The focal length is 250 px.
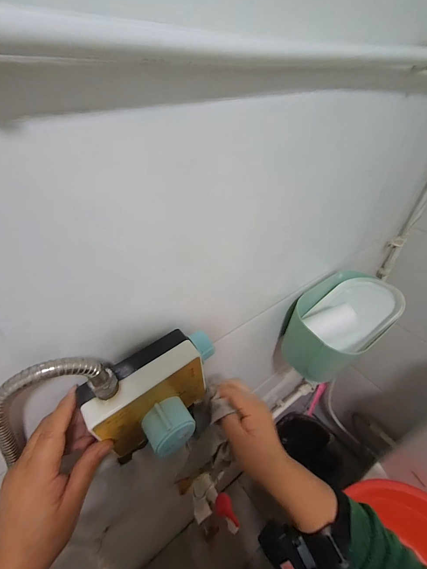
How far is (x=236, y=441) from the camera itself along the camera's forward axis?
0.947 ft

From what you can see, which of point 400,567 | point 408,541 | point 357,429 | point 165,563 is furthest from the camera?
point 357,429

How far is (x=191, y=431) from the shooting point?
0.898 ft

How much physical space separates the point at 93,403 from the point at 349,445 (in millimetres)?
1324

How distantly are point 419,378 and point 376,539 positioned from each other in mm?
728

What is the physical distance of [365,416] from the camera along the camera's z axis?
1.01 m

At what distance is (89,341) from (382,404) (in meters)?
1.10

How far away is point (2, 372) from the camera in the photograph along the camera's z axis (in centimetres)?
19.4

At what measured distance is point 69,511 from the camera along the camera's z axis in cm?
20.9

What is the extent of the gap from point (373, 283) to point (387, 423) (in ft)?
2.44

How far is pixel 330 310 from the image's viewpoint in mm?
485

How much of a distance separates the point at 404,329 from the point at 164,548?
3.684ft

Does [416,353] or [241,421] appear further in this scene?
[416,353]

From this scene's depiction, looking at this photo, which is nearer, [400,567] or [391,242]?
[400,567]

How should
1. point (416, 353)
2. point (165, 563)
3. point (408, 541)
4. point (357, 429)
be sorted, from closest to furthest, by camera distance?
1. point (408, 541)
2. point (416, 353)
3. point (165, 563)
4. point (357, 429)

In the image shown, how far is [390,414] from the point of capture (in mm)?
927

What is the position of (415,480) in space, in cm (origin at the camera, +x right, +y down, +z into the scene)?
(58.5, 56.9, 73.1)

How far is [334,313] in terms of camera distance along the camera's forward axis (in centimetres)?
48.1

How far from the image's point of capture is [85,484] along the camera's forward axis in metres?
0.22

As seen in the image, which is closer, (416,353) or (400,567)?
(400,567)

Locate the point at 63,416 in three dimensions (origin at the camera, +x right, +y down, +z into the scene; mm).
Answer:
(-135, 120, 227)

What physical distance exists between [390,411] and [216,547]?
82.9cm

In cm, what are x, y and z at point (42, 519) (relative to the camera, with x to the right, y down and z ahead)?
(-13.4, 18.4, 19.6)
